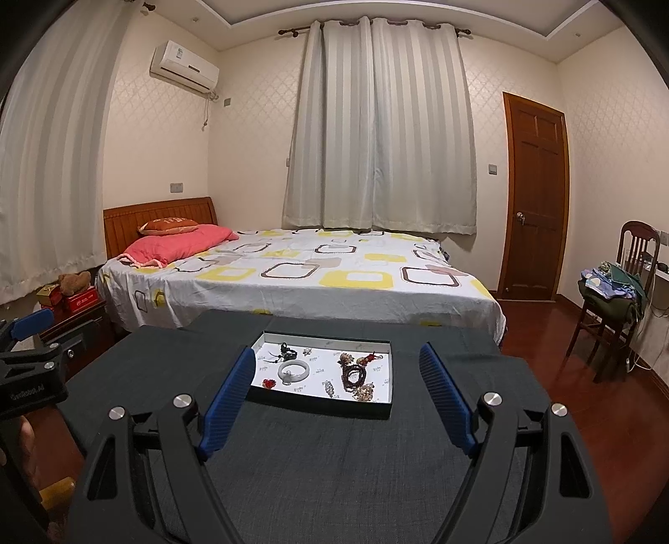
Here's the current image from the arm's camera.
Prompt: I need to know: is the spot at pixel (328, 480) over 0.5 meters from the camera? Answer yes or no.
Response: No.

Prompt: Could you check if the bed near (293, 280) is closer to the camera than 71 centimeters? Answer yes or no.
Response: No.

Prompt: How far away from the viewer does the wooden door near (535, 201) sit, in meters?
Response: The estimated depth of the wooden door near (535, 201) from the camera is 1.79 meters.

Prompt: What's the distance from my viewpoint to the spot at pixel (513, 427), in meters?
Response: The distance from the camera to the spot at pixel (513, 427) is 0.06 meters.

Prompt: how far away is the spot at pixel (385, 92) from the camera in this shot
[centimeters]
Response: The camera is separated from the spot at pixel (385, 92) by 169 centimeters.

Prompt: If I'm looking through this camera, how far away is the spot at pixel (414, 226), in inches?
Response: In this image, the depth of the spot at pixel (414, 226) is roughly 80 inches.

